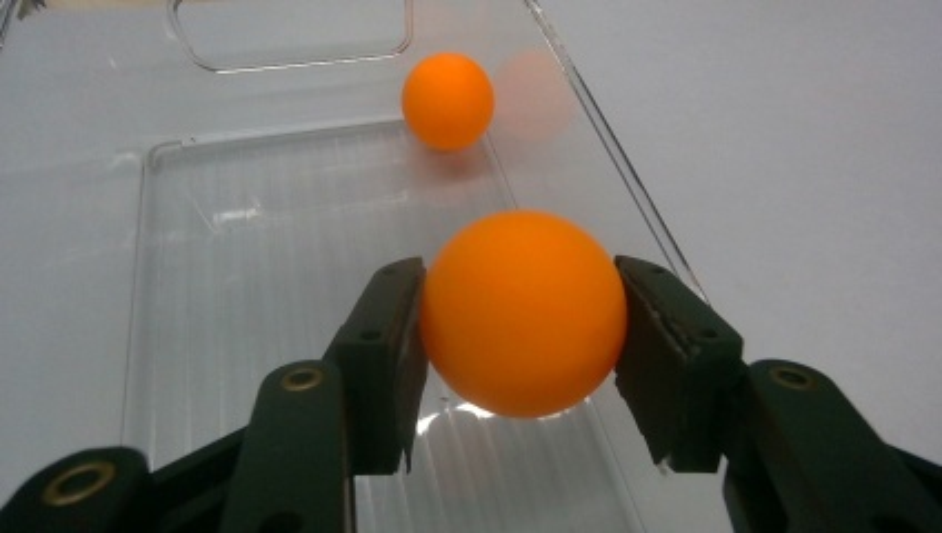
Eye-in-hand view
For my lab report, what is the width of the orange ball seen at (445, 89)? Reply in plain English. Maybe 3.9 cm.
